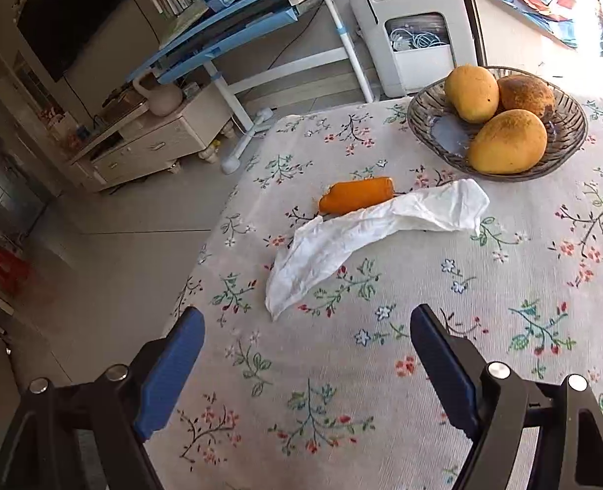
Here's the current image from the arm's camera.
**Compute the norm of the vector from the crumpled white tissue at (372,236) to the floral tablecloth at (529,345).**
about 0.112 metres

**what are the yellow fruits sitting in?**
a dark woven-looking bowl

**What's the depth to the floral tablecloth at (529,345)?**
about 0.113 metres

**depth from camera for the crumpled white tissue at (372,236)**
about 0.180 metres

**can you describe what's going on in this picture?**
two dark gripper fingers reach in over a surface covered with a flowery cloth, where there's a crumpled white tissue, a small orange object and a bowl of yellowish fruit. behind it is a room with a tiled floor, a low cabinet with drawers, a blue and white table or stand and a white appliance-like unit.

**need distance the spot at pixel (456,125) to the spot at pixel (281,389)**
about 0.235 metres

